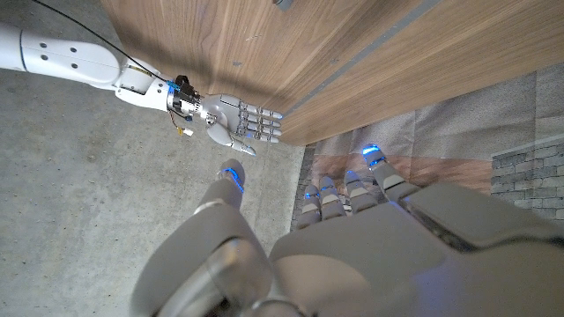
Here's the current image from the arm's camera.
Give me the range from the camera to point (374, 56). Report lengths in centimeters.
38.5
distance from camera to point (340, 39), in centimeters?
35.9
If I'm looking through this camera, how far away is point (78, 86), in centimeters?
72.0
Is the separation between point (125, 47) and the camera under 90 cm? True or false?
True
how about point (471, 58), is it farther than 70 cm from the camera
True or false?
False
